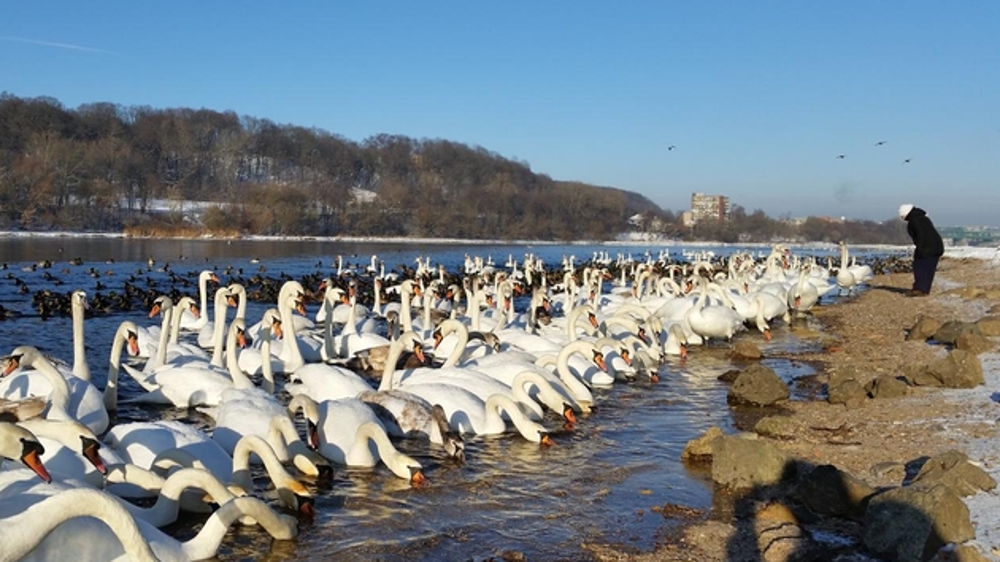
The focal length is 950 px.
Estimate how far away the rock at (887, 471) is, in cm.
860.9
